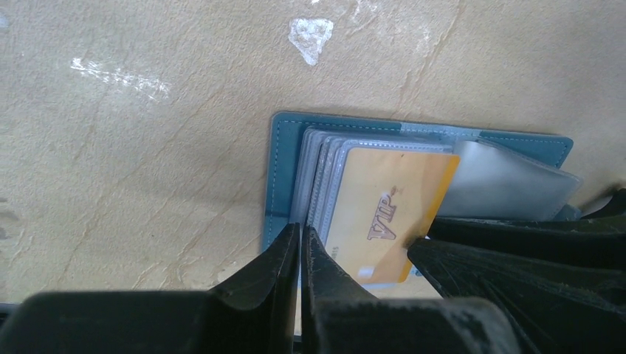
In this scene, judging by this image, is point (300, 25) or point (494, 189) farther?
point (494, 189)

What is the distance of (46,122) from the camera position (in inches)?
4.65

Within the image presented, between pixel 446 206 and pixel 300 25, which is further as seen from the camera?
pixel 446 206

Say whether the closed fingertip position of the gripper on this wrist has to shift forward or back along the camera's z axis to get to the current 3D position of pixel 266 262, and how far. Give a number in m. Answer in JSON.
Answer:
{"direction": "back", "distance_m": 0.052}

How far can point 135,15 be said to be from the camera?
0.11m

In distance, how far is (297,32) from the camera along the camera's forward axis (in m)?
0.12

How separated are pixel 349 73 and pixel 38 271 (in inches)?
6.93

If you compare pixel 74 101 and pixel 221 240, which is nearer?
pixel 74 101

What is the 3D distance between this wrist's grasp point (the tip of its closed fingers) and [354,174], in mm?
37

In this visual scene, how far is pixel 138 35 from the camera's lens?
0.11 m

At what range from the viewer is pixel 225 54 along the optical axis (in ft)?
0.39

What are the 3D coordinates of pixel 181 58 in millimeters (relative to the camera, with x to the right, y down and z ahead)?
(-50, -45, 116)

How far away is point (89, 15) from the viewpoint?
10.4cm

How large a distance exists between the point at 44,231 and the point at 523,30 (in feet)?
0.76

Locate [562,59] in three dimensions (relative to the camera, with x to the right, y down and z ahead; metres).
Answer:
(0.115, -0.057, 0.147)

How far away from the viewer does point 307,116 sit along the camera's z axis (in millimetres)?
136

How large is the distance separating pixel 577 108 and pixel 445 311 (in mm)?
187

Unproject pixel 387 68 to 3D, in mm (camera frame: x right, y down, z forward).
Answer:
(29, -47, 133)

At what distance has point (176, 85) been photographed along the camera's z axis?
4.74 inches

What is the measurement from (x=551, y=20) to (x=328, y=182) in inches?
4.69

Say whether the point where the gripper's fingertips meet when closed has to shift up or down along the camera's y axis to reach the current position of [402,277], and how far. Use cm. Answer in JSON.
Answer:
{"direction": "down", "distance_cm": 3.2}

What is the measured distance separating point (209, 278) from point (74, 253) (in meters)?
0.07

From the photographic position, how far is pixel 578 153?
0.598 ft

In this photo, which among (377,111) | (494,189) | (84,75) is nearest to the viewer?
(84,75)

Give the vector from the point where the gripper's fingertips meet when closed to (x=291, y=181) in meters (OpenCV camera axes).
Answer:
(-0.005, -0.024, 0.002)

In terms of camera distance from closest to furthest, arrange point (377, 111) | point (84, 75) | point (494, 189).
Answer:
point (84, 75) < point (377, 111) < point (494, 189)

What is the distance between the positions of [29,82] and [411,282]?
0.733 ft
